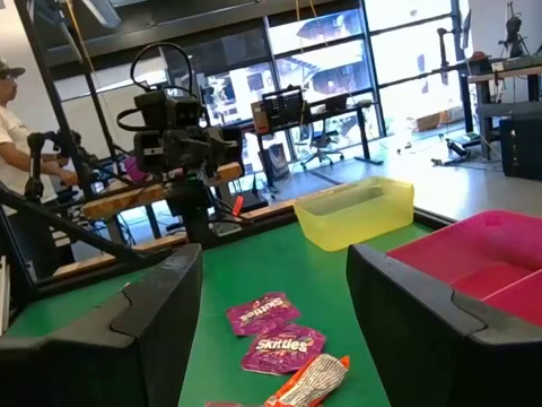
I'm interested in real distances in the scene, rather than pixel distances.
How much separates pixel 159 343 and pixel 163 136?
0.54 metres

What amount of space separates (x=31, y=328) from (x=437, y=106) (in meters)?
4.47

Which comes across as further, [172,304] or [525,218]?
[525,218]

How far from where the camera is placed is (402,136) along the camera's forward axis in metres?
4.25

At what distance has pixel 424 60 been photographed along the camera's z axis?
4.16m

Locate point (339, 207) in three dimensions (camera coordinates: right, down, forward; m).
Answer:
(0.130, 0.008, 0.718)

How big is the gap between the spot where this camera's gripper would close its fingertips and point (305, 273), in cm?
44.6

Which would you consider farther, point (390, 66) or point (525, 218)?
point (390, 66)

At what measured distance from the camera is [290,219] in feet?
2.64

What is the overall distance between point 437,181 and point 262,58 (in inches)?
88.47

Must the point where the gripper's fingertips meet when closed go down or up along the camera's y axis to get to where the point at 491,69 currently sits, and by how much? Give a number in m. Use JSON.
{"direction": "up", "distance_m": 1.045}

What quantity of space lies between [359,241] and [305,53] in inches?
154.11

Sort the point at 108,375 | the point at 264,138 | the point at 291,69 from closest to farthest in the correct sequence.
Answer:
the point at 108,375, the point at 264,138, the point at 291,69

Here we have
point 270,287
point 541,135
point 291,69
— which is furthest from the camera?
point 291,69

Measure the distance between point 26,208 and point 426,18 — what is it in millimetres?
4505

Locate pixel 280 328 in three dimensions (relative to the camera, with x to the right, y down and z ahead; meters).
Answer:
(0.010, 0.138, 0.410)

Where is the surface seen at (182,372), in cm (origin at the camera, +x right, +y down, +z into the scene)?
(-2.1, 3.9, 8.5)

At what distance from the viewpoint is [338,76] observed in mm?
4173

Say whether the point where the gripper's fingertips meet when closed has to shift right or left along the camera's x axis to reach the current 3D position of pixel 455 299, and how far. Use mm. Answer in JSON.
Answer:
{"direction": "right", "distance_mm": 32}

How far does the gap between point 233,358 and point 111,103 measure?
4158mm

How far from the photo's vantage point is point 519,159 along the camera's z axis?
114.28 inches

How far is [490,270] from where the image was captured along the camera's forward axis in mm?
446

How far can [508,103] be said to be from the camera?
9.969 ft

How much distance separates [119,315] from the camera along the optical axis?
0.06 metres

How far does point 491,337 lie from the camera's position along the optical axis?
0.199 ft

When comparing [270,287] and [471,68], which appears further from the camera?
[471,68]

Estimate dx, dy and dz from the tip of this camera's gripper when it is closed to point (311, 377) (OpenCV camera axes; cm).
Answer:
(3.0, 13.4, 21.5)
